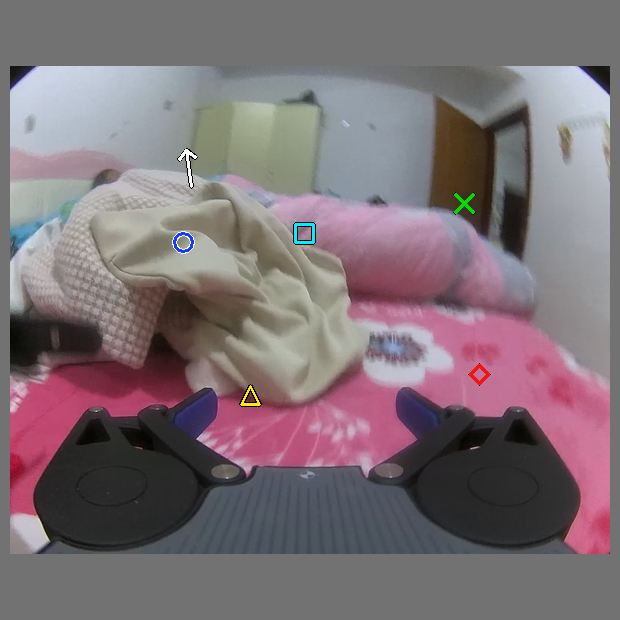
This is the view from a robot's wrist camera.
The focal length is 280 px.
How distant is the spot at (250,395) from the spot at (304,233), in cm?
About 41.8 cm.
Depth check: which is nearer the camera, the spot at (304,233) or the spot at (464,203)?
The spot at (304,233).
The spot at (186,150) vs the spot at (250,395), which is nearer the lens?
The spot at (250,395).
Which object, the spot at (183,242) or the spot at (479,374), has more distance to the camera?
The spot at (479,374).
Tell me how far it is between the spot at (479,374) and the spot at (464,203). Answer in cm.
About 224.5 cm.
